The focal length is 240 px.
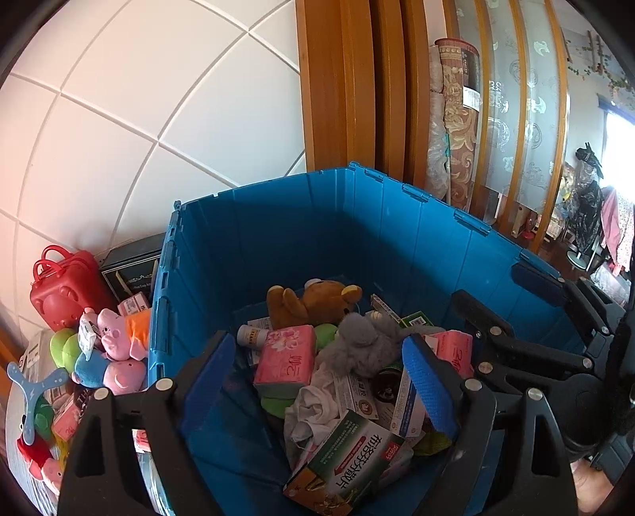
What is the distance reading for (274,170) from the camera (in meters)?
0.715

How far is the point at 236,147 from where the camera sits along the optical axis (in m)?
0.618

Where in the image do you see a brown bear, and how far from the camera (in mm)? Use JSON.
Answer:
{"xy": [317, 301], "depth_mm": 457}

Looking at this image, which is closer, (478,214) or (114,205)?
(114,205)

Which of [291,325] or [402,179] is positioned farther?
[402,179]

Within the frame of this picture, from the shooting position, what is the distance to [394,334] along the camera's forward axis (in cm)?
33.6

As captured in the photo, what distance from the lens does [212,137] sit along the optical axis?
56.5 centimetres

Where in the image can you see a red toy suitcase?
(64, 286)

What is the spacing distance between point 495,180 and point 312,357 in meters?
1.251

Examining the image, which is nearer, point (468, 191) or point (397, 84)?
point (397, 84)

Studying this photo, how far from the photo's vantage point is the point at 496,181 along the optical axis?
3.106 ft

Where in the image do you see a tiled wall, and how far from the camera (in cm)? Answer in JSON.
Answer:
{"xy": [158, 118], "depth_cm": 45.4}

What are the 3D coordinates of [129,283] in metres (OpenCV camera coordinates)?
(-0.499, 0.038, 0.511)

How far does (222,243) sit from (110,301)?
0.408m

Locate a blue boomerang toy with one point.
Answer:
(31, 389)

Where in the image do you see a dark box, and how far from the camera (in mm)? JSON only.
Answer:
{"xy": [131, 270], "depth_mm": 495}

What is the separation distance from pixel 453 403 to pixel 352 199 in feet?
1.666

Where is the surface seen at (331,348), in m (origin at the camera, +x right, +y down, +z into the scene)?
(0.020, 0.111, 0.331)

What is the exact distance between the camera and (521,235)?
2007mm

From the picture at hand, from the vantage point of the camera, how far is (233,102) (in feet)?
1.759

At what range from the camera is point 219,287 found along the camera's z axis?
1.580 ft

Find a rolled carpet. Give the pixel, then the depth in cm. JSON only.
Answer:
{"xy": [456, 118], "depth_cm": 74.5}

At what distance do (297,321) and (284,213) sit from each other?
227mm
